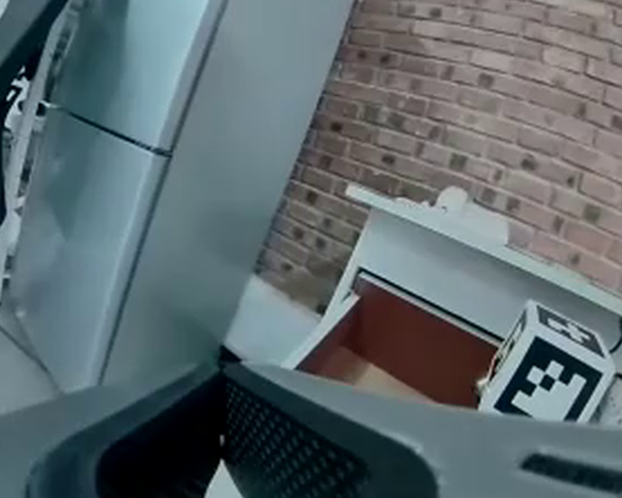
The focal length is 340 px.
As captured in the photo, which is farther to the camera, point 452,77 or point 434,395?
point 452,77

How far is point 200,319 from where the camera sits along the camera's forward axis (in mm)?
919

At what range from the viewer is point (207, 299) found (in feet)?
2.957

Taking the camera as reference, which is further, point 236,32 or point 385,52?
point 385,52

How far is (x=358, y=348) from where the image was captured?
506 millimetres

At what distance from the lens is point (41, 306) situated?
68.3 centimetres

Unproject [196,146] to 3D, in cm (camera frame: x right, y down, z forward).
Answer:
(-21.4, -19.6, 60.0)

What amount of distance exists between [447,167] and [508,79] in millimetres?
286

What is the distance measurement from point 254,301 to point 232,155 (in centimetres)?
55.9

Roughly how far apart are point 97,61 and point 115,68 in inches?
3.43

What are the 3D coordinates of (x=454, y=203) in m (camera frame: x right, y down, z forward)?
(0.297, -0.088, 0.703)

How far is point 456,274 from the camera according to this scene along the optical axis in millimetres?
393

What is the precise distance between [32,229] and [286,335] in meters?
0.819

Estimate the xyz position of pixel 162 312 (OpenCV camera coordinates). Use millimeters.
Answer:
(-340, 159, 744)

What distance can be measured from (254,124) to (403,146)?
43.4 cm

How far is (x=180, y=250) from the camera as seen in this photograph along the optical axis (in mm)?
698

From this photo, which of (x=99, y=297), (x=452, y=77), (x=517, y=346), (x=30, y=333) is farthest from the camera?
(x=452, y=77)

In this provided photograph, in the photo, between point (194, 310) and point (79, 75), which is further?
point (194, 310)

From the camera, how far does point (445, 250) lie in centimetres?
39.5

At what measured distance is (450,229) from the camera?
34.6 cm

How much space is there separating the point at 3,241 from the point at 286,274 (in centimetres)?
88.7

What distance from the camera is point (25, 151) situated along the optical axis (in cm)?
68.0

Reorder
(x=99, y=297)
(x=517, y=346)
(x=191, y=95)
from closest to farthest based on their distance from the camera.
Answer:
(x=517, y=346), (x=191, y=95), (x=99, y=297)
